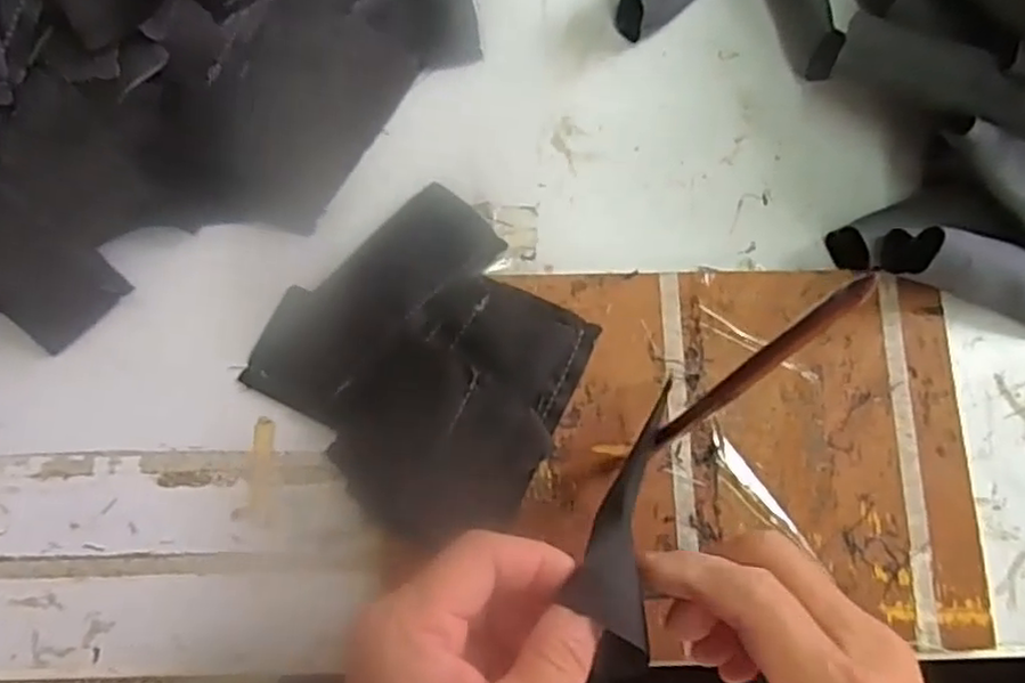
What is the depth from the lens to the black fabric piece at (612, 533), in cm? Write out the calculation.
Edges: (668, 379), (643, 665)
True span across the line of sight ~ 9.3 cm
Span in the image = sqrt((668 - 643)**2 + (665 - 379)**2) = 287 px
Focal length ~ 740 px
Distance = focal length * true span / span in the image = 740 * 9.3 / 287 = 24.0 cm
